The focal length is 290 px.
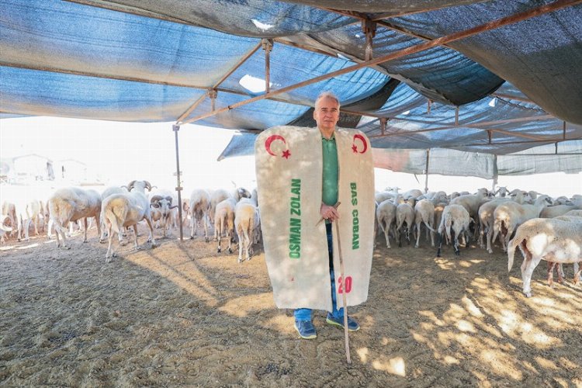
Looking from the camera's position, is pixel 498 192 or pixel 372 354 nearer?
pixel 372 354

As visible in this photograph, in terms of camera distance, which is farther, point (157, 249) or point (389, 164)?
point (389, 164)

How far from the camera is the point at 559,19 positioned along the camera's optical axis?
86.9 inches

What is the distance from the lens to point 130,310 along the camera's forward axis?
3.85 metres

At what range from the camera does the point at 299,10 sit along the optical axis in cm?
257

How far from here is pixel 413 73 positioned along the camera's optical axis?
14.2 ft

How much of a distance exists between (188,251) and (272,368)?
501 cm

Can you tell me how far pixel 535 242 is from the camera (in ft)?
13.8

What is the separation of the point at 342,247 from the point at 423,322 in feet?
5.23

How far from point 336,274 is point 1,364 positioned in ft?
10.8

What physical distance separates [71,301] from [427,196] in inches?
400

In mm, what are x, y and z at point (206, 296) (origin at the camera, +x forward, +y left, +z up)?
(4328, 1273, -1529)

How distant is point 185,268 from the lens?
5.68 meters

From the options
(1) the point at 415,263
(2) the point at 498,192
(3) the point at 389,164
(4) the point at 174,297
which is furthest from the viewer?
(3) the point at 389,164

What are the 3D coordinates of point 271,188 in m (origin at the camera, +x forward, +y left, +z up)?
(2.75, 0.19, 0.05)

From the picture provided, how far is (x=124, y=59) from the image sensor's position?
4.22 meters

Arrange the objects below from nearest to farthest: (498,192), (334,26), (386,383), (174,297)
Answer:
1. (386,383)
2. (334,26)
3. (174,297)
4. (498,192)

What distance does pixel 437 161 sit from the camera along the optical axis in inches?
691

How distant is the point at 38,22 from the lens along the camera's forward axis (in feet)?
10.8

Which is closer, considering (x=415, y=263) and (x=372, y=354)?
(x=372, y=354)

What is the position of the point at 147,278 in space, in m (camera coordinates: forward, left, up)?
(5.16, 2.56, -1.50)

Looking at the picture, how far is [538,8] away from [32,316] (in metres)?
6.07

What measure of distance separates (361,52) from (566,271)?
211 inches
